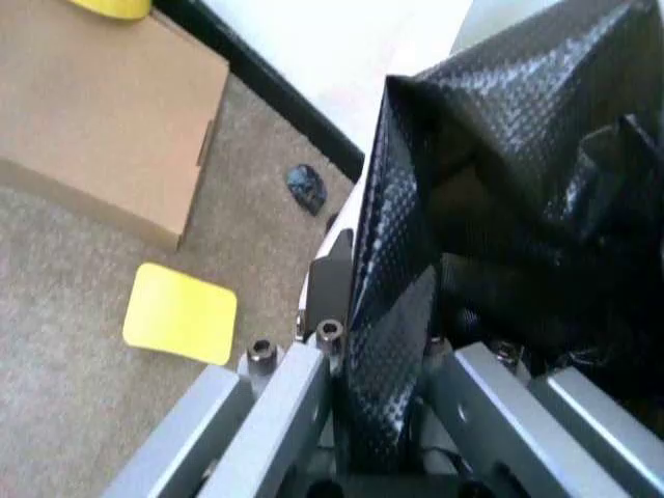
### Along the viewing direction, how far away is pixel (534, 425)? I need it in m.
Estimated at 0.07m.

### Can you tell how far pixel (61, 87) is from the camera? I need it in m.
I'd say 0.33m.

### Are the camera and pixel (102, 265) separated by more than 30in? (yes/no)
No.

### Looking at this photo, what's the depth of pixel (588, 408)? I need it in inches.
Maybe 3in.

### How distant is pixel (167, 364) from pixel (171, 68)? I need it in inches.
10in

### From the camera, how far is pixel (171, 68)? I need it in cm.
Roughly 39cm.

